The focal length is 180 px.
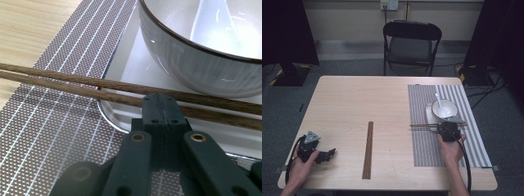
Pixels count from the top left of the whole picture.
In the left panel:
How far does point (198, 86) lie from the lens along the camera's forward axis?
9.8 cm

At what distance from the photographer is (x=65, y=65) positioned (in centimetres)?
16.1

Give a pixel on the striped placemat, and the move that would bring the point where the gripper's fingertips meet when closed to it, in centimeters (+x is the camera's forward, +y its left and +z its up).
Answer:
(51, 135), offset (1.6, 7.1, -2.0)

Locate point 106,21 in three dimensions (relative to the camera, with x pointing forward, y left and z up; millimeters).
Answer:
(191, 26, 81)

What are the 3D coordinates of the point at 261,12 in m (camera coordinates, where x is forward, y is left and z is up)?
(0.122, -0.095, 0.062)

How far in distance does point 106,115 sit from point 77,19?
14.2 centimetres

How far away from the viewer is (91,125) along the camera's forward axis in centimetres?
13.0

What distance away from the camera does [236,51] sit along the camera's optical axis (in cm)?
12.5

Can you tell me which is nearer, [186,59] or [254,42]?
[186,59]

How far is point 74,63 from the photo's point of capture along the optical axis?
0.161m

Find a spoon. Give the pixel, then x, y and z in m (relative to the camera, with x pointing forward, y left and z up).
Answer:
(214, 19), at (0.127, -0.062, 0.058)

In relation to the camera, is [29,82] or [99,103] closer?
[99,103]

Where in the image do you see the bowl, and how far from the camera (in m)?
[197,61], 0.081 m

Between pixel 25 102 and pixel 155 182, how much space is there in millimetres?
114

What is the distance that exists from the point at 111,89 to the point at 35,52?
0.094m

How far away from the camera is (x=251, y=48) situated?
0.123 meters

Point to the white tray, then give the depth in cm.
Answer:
(140,66), 15.4 cm

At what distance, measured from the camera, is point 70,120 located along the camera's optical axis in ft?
0.435

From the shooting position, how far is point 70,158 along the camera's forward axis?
11.8cm

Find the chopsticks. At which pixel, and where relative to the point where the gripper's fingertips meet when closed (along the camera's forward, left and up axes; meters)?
(69, 86), offset (0.021, 0.060, 0.015)

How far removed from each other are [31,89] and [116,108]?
0.238 ft
